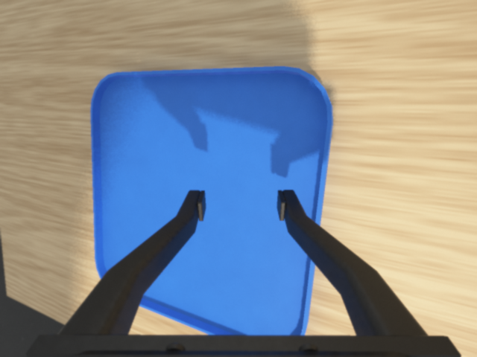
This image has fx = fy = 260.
In the tool frame, the up-or-down offset from the tool line to point (351,8) is 103 mm up.
From the hand's current position, point (351,8) is to the right.
The jaws are nearer to one of the tray at pixel (240,175) and point (80,244), namely the tray at pixel (240,175).
Point (351,8) lies ahead of the gripper tips, along the gripper axis, by 46 mm.
The off-center distance of point (242,189) from the gripper centerline is 1 mm to the right.
